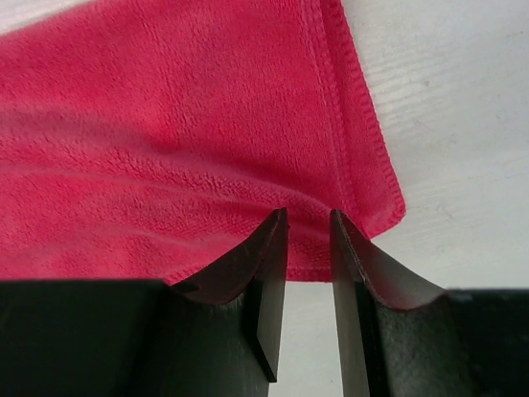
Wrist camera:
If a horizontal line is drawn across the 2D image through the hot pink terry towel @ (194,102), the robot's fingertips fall below it.
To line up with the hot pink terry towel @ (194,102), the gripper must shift left.
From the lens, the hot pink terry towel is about 16cm away.
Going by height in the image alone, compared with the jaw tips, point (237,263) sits lower.
